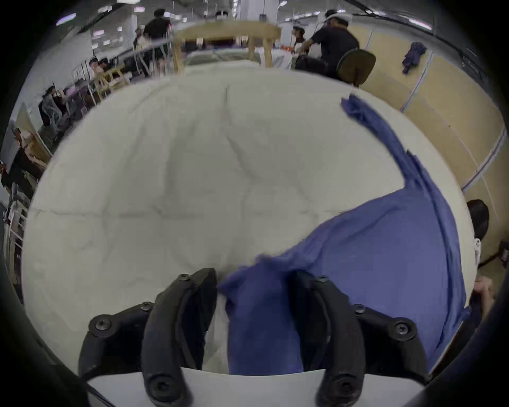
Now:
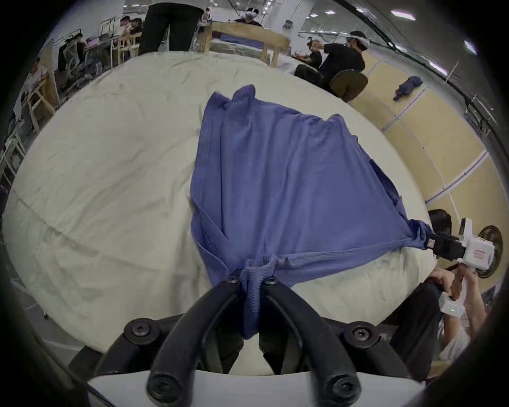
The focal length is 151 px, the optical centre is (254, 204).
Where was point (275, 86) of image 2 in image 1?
[297, 103]
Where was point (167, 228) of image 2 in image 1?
out of view
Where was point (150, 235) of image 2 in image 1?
out of view
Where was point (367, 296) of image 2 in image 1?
out of view
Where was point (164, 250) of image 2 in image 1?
out of view
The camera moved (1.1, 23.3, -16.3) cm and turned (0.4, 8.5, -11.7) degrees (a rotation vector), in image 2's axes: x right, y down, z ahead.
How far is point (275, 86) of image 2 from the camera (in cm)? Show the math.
Same point in image 1: (297, 103)
Lens distortion: too large to triangulate
Depth by eye: about 41.8 cm
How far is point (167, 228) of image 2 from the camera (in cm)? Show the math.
Same point in image 1: out of view, so can't triangulate
Depth by eye: about 13.9 cm
